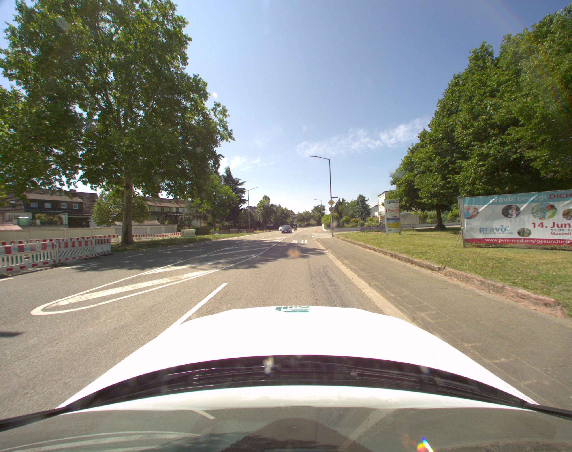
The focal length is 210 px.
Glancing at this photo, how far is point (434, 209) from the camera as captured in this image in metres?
21.9

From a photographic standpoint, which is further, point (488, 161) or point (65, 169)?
point (65, 169)

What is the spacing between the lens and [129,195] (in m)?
19.1

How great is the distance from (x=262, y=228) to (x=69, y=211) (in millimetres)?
47891

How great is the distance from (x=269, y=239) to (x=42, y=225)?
151 ft

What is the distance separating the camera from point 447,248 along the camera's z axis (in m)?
8.46

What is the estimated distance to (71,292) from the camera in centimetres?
509

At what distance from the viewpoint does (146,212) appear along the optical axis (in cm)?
3123

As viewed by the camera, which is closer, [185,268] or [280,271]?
[280,271]

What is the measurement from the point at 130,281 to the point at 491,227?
1219cm

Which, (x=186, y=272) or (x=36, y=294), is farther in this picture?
(x=186, y=272)

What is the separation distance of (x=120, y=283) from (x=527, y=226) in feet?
42.6

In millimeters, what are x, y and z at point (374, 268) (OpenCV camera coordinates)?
(2720, 1386, 6882)

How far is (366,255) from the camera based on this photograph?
9.48 metres

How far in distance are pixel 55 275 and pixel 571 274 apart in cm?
1378

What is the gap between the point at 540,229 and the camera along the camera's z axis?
282 inches

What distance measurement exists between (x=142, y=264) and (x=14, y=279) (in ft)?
11.2

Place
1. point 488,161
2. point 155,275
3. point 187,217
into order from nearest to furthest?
1. point 155,275
2. point 488,161
3. point 187,217

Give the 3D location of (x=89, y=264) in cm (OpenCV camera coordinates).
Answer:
(-878, 174, 939)

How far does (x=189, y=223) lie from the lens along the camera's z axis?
59409 millimetres

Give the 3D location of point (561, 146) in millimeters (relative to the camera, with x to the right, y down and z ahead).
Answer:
(10564, -2990, 8327)

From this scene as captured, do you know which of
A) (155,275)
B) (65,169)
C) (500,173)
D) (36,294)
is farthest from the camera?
(65,169)

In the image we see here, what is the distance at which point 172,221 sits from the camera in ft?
202
